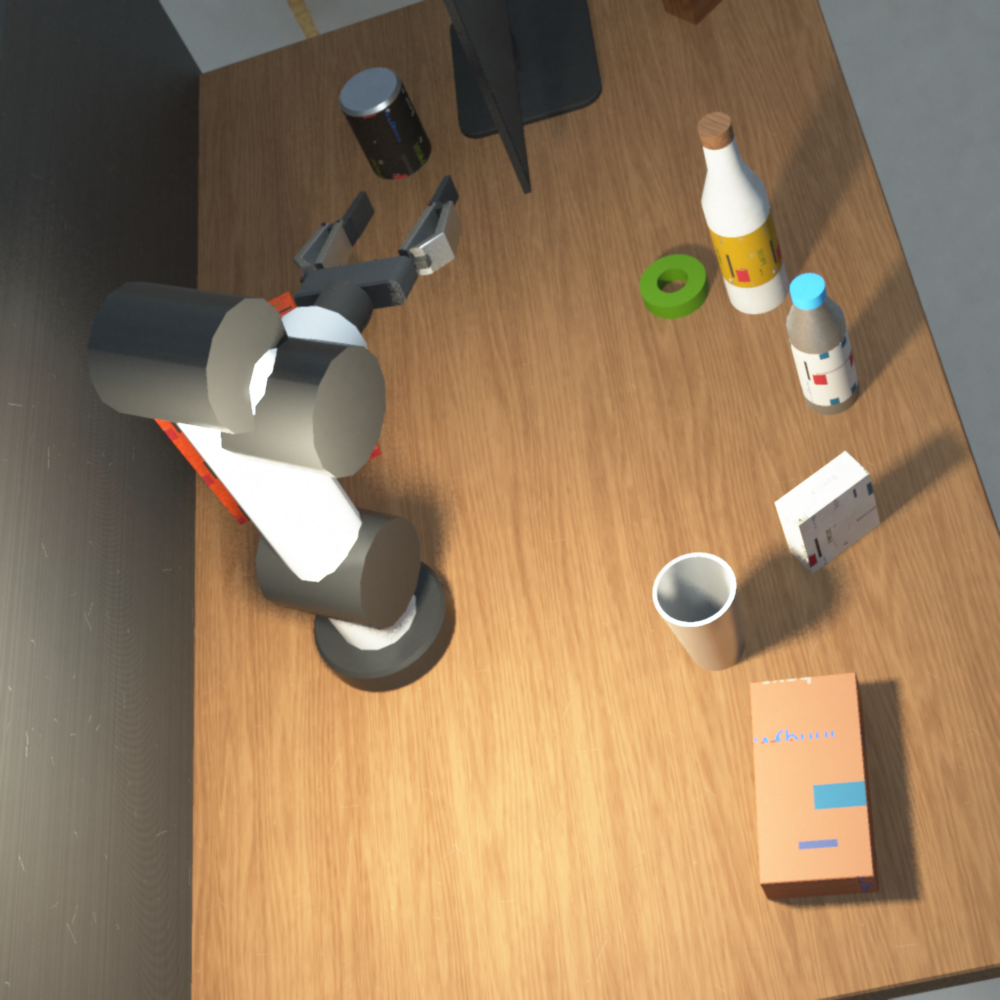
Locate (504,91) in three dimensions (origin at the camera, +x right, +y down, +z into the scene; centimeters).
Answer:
(0.5, -41.6, 166.7)

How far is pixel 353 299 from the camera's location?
1301 mm

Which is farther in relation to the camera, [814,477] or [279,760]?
[279,760]

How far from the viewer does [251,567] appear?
5.363 ft

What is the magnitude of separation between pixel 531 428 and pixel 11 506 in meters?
0.530

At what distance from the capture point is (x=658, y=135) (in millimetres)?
1791

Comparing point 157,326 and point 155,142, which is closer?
point 157,326

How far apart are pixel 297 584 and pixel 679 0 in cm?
86.7

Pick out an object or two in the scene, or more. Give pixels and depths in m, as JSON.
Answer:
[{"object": "box", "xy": [812, 788], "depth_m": 1.294}, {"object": "can", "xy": [385, 123], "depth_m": 1.804}]

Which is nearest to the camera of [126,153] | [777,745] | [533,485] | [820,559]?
[777,745]

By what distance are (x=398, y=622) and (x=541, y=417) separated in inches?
10.90

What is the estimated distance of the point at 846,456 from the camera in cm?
139.6

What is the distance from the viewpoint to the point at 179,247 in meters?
1.858

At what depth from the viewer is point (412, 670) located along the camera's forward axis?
1.486m

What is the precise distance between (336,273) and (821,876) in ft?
2.018

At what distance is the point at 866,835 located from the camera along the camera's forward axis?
49.62 inches

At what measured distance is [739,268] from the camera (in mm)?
1562

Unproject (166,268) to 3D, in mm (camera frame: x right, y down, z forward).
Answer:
(-367, -255, 1799)
